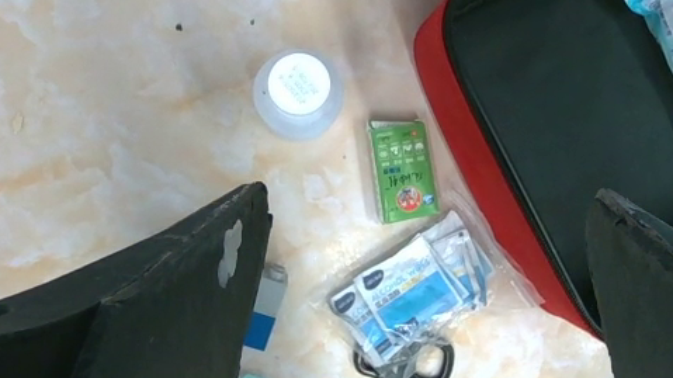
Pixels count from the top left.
- Is the small green box @ x=405, y=181 narrower than 80 millimeters or not? Yes or no?
- Yes
- For the white bottle @ x=298, y=83, the stationary target, which direction must the small green box @ x=405, y=181 be moved horizontally in the image?
- Left
- To reach the small green box @ x=405, y=181, which vertical direction in the picture must the white bottle @ x=298, y=83 travel?
- Down
